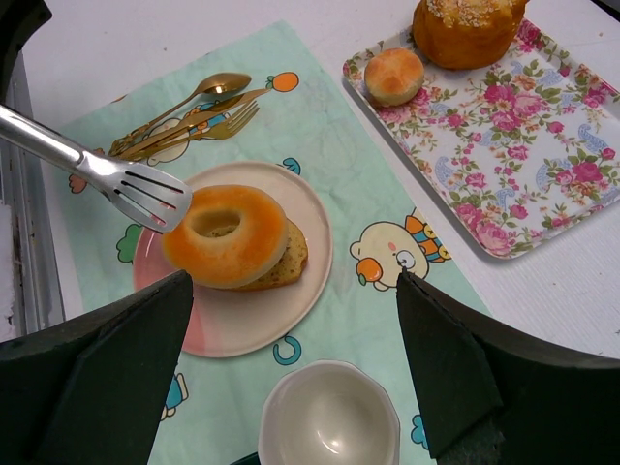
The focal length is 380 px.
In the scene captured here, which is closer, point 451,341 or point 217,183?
point 451,341

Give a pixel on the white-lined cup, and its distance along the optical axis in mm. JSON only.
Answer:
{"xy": [329, 417], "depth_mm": 263}

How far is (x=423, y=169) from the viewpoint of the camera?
0.39 meters

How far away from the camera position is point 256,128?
1.477 feet

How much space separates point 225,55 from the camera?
511mm

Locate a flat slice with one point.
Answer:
(287, 263)

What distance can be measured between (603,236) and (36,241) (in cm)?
59.7

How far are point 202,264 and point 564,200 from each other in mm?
332

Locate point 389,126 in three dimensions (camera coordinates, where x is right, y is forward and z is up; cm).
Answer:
(8.9, 42.1, 12.5)

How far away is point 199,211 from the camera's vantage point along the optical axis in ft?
0.97

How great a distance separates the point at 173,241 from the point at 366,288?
0.575 ft

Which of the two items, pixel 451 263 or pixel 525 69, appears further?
pixel 525 69

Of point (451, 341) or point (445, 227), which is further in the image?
point (445, 227)

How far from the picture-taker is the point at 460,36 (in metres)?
0.39

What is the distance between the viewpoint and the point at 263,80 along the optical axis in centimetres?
48.1

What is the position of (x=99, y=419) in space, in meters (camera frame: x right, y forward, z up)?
(-0.046, 0.082, -0.040)

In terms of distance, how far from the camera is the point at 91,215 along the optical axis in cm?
44.0

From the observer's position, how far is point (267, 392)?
331 millimetres

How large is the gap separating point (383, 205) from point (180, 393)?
26.3 centimetres
